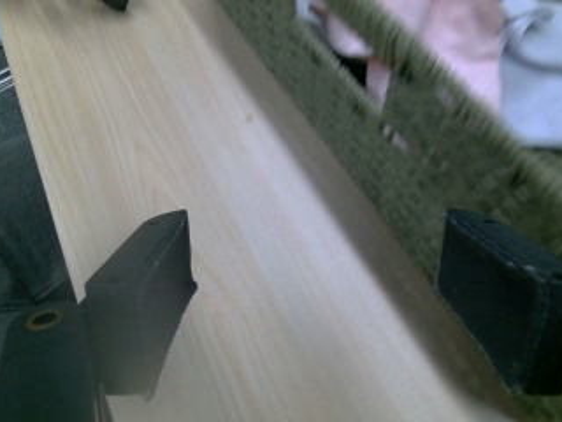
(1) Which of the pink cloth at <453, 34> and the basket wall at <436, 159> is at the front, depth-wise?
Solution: basket wall
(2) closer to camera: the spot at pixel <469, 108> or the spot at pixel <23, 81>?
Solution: spot at pixel <469, 108>
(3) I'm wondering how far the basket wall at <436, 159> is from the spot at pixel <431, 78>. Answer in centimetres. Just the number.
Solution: 3.3
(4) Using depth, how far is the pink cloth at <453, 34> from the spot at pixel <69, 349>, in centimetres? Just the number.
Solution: 25.2
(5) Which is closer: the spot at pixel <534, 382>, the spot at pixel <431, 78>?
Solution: spot at pixel <534, 382>
